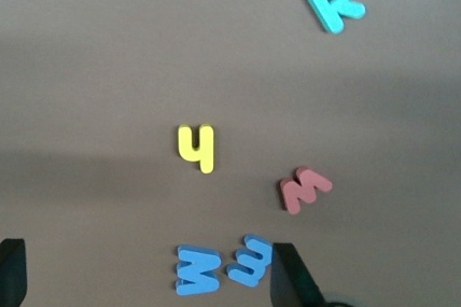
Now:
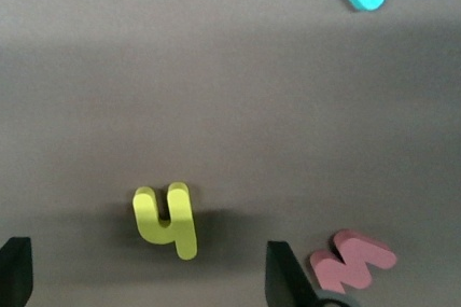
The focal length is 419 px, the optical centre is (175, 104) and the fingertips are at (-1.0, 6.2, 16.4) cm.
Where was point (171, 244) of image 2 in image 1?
[197, 162]
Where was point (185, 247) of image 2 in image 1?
[206, 165]
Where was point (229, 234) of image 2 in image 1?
[233, 161]
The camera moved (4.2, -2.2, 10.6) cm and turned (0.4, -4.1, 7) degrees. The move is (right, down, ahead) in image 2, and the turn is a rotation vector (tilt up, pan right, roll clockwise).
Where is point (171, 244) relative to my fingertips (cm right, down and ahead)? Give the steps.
Same point in image 1: (197, 162)
Lens distortion: small
Without the rotation = (197, 162) rotated by (-0.4, 4.1, -7) degrees = (234, 160)
Disparity in y = 160 - 244 = -84 px
Pixels from centre = 160 - 104 = 56 px
Depth = (focal length · move down - pixels from centre · move ahead) / disparity = (419 · (-2.2) - 56 · 10.6) / (-84) = (-921.8 - 593.6) / (-84) = -1515.4 / (-84) = 18.0 cm
Right of the camera = (x - centre x) · depth / focal length = (171 - 175) · 18.0 / 419 = -0.2 cm
Down from the camera = (y - centre y) · depth / focal length = (244 - 104) · 18.0 / 419 = 6.0 cm
From the fingertips = (right, down, depth) - fingertips = (-0.2, 6.0, 18.0) - (-1.0, 6.2, 16.4) = (0.8, -0.2, 1.6) cm
Would the fingertips close on that exact spot? no
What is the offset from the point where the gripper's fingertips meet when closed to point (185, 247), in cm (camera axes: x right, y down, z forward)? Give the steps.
Same point in image 1: (206, 165)
Lens distortion: small
Without the rotation = (206, 165) rotated by (-0.4, 4.1, -7) degrees = (244, 162)
Disparity in y = 162 - 247 = -85 px
Pixels from centre = 162 - 104 = 58 px
Depth = (focal length · move down - pixels from centre · move ahead) / disparity = (419 · (-2.2) - 58 · 10.6) / (-85) = (-921.8 - 614.8) / (-85) = -1536.6 / (-85) = 18.1 cm
Right of the camera = (x - centre x) · depth / focal length = (185 - 175) · 18.1 / 419 = 0.4 cm
Down from the camera = (y - centre y) · depth / focal length = (247 - 104) · 18.1 / 419 = 6.2 cm
From the fingertips = (right, down, depth) - fingertips = (0.4, 6.2, 18.1) - (-1.0, 6.2, 16.4) = (1.4, 0.0, 1.7) cm
Would the fingertips close on that exact spot? no
